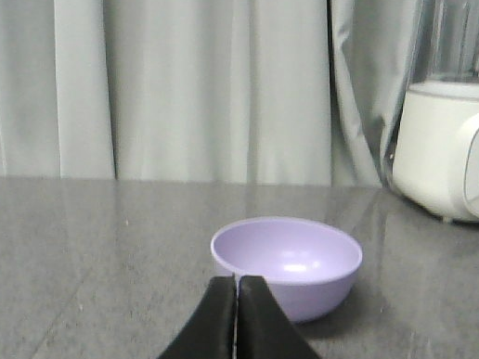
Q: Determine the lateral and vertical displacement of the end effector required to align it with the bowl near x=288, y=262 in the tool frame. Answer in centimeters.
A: It's 5.4 centimeters to the right and 16.0 centimeters down in the gripper's frame.
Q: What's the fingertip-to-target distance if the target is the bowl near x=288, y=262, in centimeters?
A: Looks like 35.0 centimeters.
